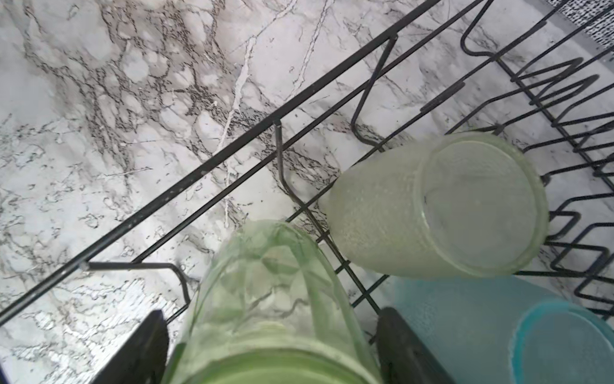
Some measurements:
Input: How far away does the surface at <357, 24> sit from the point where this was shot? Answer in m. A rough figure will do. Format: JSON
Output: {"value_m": 0.30}
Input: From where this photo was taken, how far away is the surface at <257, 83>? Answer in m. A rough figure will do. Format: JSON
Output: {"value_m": 0.27}
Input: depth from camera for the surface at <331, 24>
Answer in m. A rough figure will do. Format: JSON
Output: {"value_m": 0.29}
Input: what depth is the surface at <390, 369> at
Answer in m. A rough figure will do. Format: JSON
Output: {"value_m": 0.08}
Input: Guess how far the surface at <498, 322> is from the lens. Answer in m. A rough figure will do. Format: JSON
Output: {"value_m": 0.16}
